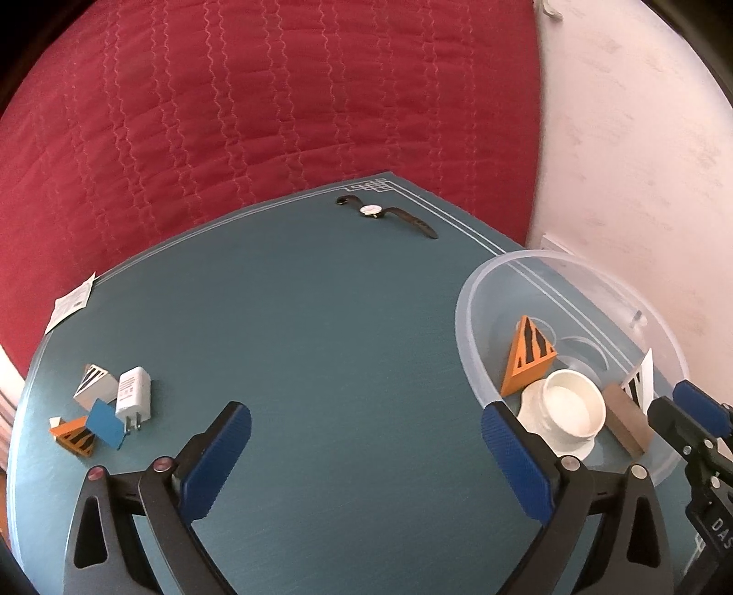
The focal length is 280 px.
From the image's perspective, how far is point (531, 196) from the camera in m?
0.696

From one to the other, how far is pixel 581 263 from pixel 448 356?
17.9 cm

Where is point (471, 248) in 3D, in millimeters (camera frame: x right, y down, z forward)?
(116, -83, 300)

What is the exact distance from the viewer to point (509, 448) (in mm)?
82

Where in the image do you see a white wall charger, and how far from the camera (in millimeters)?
[133, 394], 160 millimeters

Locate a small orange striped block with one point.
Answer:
(73,437)

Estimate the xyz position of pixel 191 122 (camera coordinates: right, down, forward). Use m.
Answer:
(-0.299, -0.335, 0.317)

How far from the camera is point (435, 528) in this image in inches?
4.59

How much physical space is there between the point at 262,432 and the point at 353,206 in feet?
1.111

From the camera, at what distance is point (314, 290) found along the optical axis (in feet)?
0.860

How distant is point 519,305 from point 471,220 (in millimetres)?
175

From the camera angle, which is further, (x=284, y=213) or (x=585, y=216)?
(x=585, y=216)

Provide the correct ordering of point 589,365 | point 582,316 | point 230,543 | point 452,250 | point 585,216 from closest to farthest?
point 230,543 → point 589,365 → point 582,316 → point 452,250 → point 585,216

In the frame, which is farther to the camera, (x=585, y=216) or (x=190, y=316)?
(x=585, y=216)

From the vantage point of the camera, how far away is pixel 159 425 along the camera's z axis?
0.541 feet

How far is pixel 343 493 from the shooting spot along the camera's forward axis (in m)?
0.135

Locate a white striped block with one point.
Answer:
(94, 385)

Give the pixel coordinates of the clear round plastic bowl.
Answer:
(467, 348)

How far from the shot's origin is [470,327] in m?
0.168

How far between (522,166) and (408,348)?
72.5 cm

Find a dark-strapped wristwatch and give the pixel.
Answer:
(380, 213)

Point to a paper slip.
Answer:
(71, 307)

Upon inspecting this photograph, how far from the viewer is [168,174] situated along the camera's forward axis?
354 millimetres
